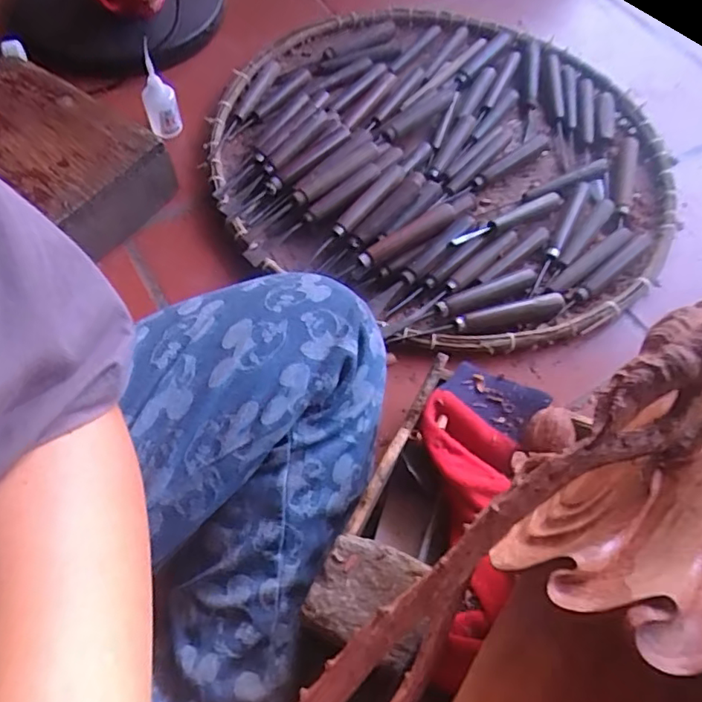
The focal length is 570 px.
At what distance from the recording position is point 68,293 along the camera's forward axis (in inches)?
9.17

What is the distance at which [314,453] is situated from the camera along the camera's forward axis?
1.301 ft

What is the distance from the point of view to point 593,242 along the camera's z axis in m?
0.605

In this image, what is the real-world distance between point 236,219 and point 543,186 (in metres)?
0.342

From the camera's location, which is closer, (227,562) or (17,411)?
(17,411)

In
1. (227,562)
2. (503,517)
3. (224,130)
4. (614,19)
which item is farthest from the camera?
(614,19)

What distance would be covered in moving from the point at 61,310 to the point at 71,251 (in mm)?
34

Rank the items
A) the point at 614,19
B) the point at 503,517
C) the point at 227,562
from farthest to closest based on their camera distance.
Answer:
the point at 614,19 > the point at 227,562 > the point at 503,517

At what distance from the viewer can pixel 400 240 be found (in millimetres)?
582

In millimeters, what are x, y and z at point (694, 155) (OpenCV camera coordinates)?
(402, -230, 677)

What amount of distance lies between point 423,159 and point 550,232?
0.164 metres

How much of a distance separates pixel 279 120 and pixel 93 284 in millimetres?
514

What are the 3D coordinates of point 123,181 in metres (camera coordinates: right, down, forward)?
(-0.223, -0.166, 0.560)

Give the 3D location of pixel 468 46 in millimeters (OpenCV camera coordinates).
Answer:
(151, -391, 738)

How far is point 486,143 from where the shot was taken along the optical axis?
0.672 meters

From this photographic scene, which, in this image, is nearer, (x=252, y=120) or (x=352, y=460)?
(x=352, y=460)

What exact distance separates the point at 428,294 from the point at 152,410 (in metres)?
0.313

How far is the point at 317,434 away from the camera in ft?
1.310

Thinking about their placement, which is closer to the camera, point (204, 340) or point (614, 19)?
point (204, 340)

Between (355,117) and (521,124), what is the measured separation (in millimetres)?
200

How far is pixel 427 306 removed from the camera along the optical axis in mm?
564

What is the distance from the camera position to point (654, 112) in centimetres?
70.3

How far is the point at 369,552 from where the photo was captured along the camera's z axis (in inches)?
13.69
